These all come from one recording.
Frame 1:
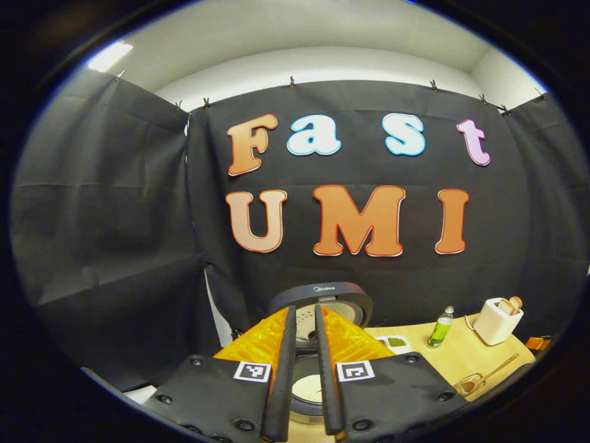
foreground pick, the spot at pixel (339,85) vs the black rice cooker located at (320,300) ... The black rice cooker located at (320,300)
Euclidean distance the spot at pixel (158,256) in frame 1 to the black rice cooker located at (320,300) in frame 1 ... 77.3 cm
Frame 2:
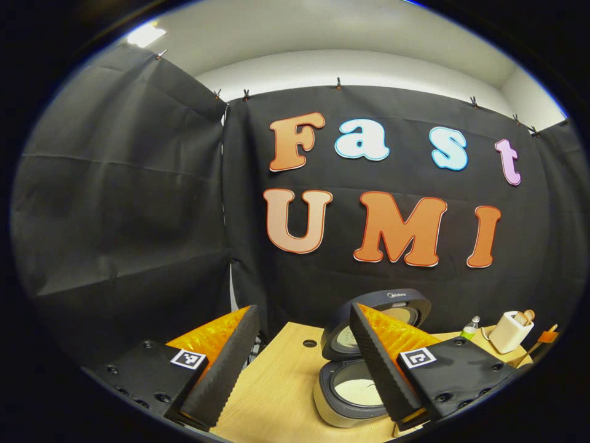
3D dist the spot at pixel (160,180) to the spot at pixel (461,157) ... 125.3 cm
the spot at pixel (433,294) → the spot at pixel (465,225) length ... 36.4 cm
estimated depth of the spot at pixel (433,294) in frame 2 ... 64.1 cm
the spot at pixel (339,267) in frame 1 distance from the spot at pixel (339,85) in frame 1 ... 98.6 cm
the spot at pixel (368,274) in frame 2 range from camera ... 76.2 cm
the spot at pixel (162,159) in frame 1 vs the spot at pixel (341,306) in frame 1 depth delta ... 45.0 cm
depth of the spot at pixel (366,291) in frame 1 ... 75.9 cm
